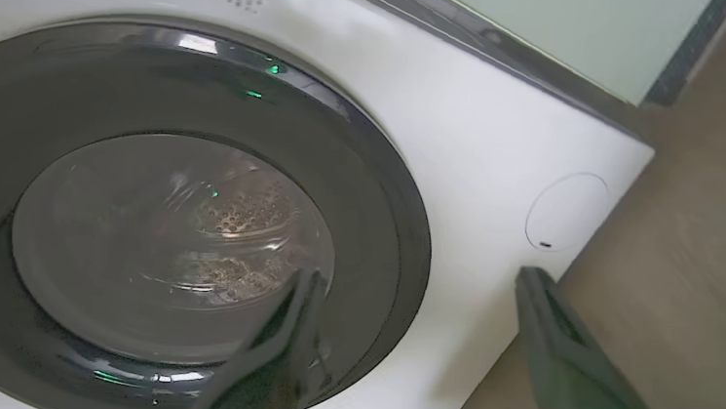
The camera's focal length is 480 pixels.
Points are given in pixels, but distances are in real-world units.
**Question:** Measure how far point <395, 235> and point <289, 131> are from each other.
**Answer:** That's roughly 14.0 centimeters.

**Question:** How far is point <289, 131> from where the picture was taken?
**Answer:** About 39.8 centimeters.

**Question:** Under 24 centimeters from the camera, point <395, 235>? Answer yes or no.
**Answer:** no

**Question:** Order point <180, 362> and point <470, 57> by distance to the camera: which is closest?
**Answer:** Looks like point <470, 57>.

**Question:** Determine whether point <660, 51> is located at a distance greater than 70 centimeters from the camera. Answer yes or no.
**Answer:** no

